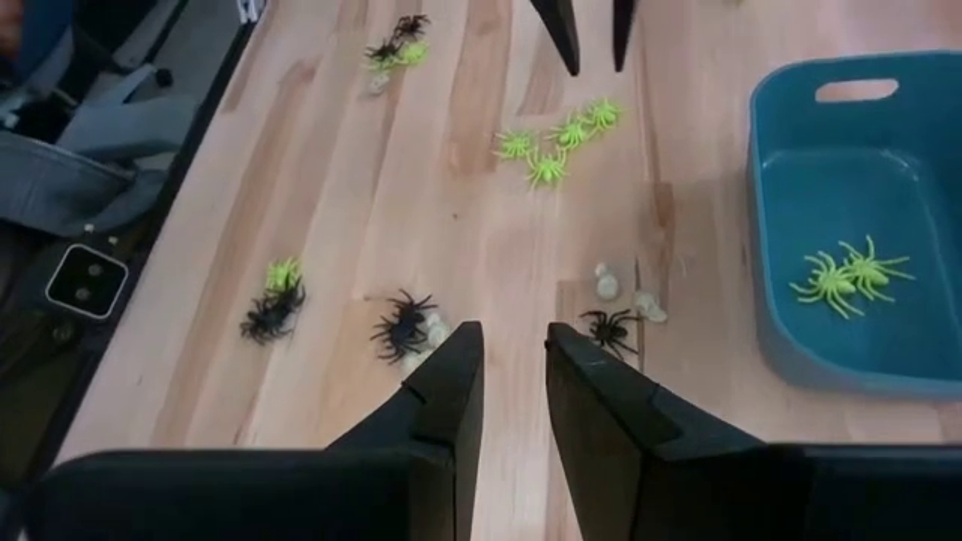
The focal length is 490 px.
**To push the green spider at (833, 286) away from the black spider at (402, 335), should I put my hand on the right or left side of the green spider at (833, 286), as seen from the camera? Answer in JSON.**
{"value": "left"}

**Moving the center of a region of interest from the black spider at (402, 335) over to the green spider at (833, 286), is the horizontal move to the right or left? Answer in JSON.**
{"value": "right"}

